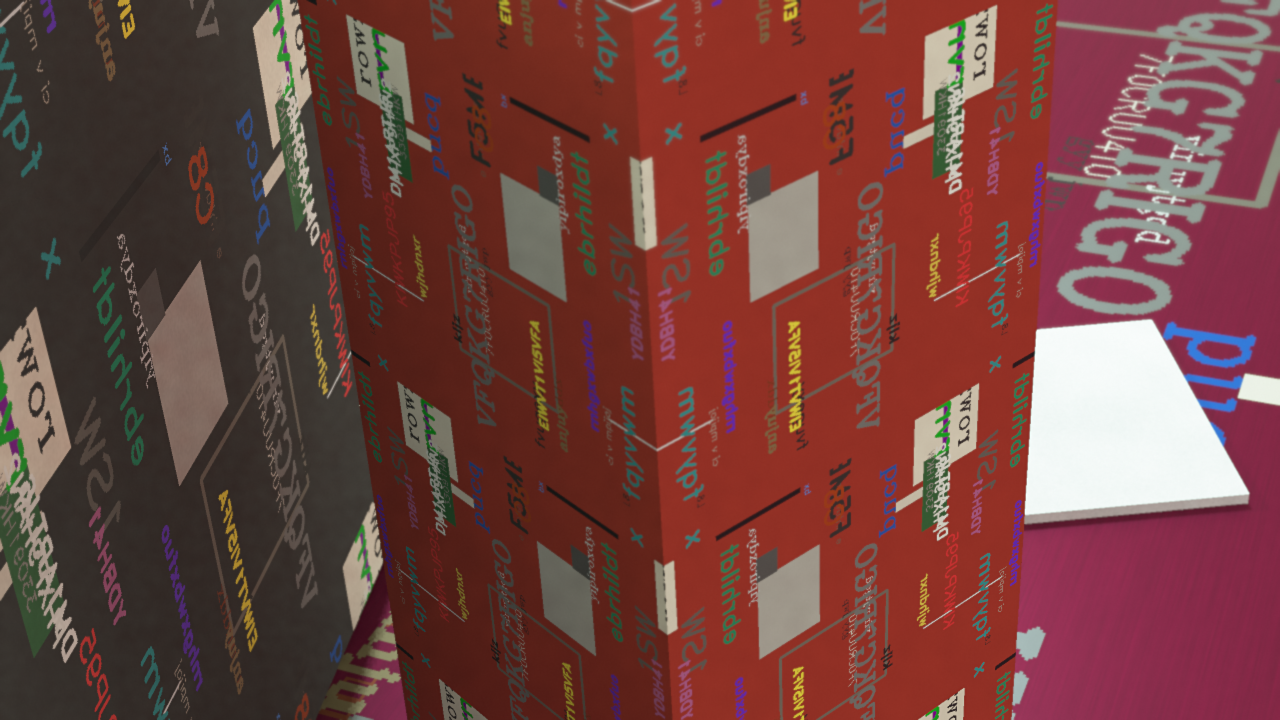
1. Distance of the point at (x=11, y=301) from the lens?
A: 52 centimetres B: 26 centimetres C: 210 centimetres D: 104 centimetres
B
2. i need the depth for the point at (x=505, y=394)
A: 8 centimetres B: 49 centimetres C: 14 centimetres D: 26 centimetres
D
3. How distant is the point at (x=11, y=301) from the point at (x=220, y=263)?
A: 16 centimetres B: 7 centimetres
B
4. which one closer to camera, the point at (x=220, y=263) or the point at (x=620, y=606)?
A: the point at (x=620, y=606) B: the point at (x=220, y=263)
A
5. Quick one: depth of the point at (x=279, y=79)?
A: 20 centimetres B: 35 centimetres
B
